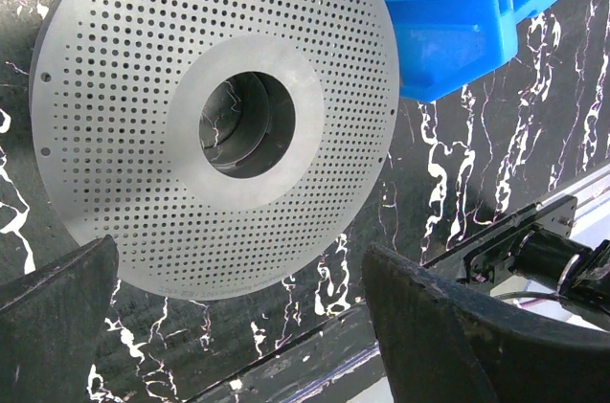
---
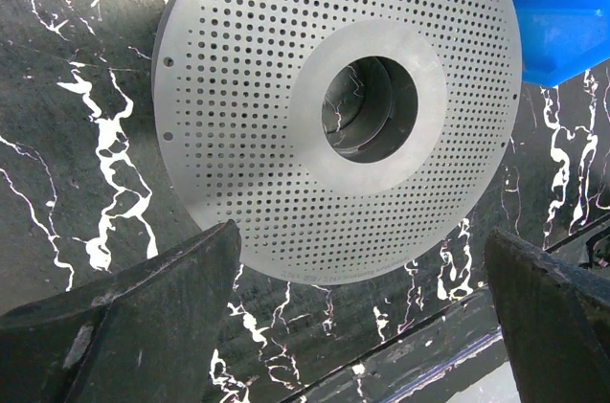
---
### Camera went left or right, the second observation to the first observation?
right

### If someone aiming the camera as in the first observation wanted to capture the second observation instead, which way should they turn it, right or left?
left

